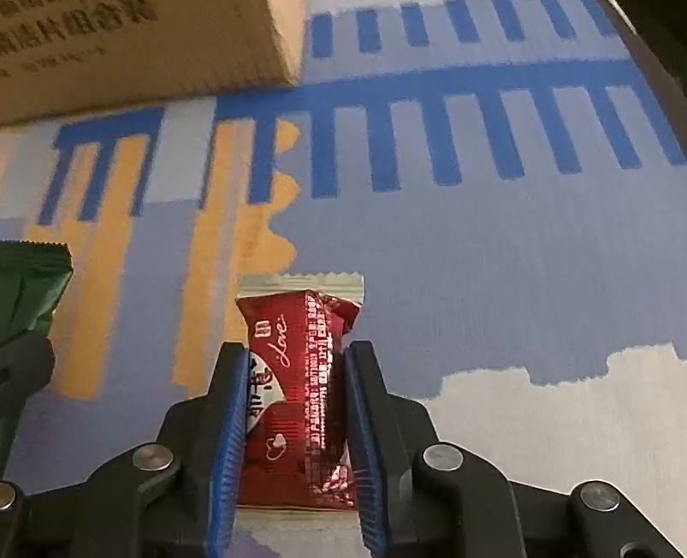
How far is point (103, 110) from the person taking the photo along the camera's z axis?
22.8cm

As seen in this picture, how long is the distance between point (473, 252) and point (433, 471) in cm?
10.4

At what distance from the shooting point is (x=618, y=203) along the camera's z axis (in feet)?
0.55

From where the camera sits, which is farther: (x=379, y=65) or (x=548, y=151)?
(x=379, y=65)

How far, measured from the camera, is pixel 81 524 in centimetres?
5.9

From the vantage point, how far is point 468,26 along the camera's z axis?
221 millimetres

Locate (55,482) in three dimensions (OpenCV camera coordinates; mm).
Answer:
(-93, 71, 147)

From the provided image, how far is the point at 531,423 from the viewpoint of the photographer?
0.14 meters

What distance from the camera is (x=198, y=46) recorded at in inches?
7.52

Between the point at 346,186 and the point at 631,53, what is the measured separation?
150 millimetres

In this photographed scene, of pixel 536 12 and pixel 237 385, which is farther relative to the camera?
pixel 536 12

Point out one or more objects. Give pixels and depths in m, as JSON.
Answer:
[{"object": "small red candy packet", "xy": [299, 388], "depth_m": 0.109}, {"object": "green packet", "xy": [14, 294], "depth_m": 0.145}]

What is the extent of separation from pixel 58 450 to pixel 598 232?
19.6 cm

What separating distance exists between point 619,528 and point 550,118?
0.544 feet

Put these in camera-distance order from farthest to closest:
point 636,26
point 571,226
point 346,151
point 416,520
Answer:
point 636,26 → point 346,151 → point 571,226 → point 416,520

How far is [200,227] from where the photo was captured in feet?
0.61

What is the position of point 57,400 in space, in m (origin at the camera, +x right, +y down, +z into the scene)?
(-0.098, 0.045, 0.161)

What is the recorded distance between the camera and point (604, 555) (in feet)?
0.19
